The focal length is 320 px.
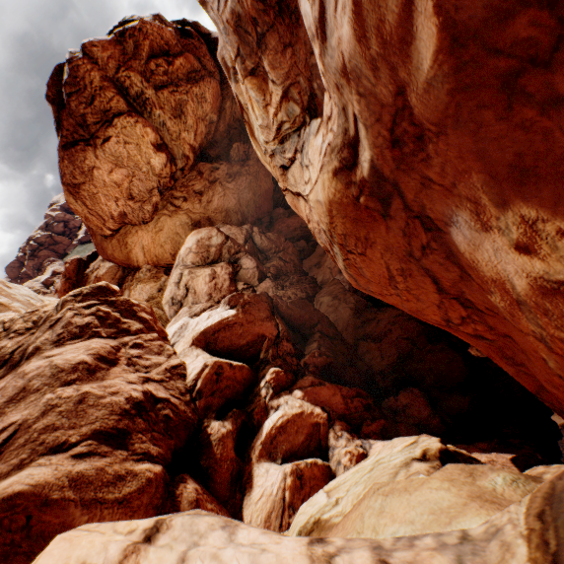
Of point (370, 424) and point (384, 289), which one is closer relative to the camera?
point (384, 289)

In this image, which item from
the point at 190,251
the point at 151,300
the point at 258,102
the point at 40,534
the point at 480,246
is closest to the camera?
the point at 480,246

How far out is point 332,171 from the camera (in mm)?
9378

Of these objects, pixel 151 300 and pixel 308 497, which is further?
pixel 151 300

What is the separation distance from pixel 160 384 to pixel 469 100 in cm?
1637

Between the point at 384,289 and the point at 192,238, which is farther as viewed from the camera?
the point at 192,238

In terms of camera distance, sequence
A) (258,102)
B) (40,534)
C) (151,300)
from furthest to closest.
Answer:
(151,300) → (258,102) → (40,534)

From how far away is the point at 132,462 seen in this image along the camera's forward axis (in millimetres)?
12132

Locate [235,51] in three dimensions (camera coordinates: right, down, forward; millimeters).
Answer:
(-2057, -10067, 13280)

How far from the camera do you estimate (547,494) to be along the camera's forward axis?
263cm

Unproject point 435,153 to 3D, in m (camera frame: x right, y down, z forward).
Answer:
(2.95, -2.50, 6.09)

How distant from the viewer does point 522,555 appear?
2.30 metres

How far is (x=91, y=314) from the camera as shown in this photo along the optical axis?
61.3 ft

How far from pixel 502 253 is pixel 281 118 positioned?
10.3m

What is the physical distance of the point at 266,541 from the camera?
117 inches

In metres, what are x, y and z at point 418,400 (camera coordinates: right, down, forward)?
(8.11, 7.03, 19.45)

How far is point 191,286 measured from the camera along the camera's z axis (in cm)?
2963

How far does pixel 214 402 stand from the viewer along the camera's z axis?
54.0ft

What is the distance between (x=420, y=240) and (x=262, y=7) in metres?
8.25

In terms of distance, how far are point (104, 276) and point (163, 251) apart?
10245mm

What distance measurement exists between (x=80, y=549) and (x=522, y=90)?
22.8 feet

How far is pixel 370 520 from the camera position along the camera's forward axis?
470 centimetres

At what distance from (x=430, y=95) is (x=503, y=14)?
1.65 meters
